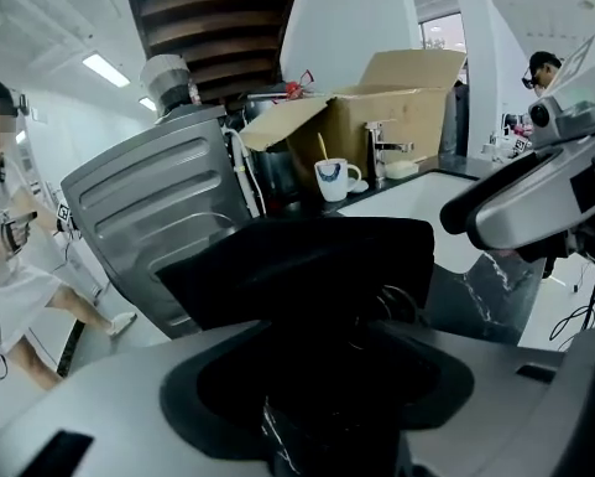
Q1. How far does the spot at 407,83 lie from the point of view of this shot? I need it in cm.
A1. ~62.0 cm.

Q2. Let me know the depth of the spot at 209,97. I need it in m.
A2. ~1.737 m.

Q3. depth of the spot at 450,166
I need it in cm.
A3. ~50.7 cm.

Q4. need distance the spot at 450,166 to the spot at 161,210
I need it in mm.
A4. ~953 mm.

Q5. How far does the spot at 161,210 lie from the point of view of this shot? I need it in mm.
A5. ~483 mm.

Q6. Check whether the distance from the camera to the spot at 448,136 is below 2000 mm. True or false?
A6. True.

